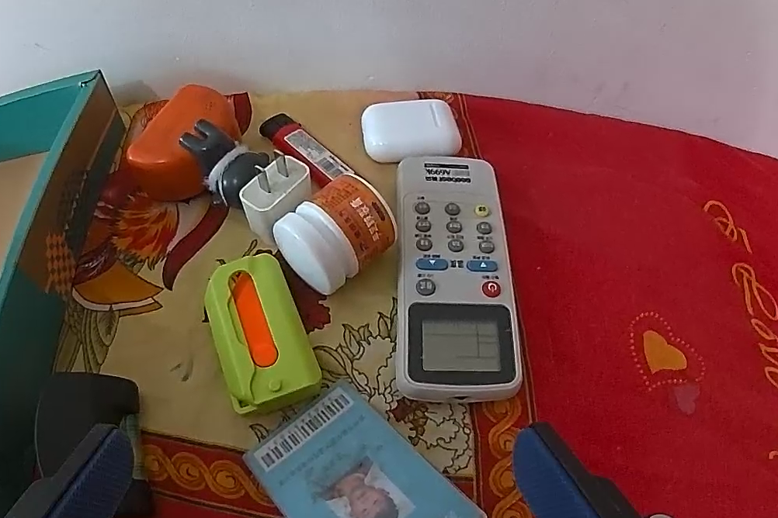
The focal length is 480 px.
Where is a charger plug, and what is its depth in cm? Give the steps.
Pixel: (274, 190)
Endpoints: (250, 229), (297, 161)
Size in pixels = √((297 - 250)² + (229 - 161)²) = 83 px
Real size ≈ 4.2 cm
Distance = focal length · real size / size in pixels = 480 · 4.2 / 83 = 24.3 cm
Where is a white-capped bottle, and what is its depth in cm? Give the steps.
Pixel: (332, 240)
Endpoints: (310, 199), (365, 267)
Size in pixels = √((365 - 310)² + (267 - 199)²) = 87 px
Real size ≈ 3.9 cm
Distance = focal length · real size / size in pixels = 480 · 3.9 / 87 = 21.5 cm
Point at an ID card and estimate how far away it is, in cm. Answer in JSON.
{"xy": [367, 496], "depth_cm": 16.9}
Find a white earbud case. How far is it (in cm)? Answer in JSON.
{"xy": [411, 129], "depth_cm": 25.5}
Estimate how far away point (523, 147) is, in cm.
26.5
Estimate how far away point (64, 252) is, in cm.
23.6
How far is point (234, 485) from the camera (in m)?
0.189
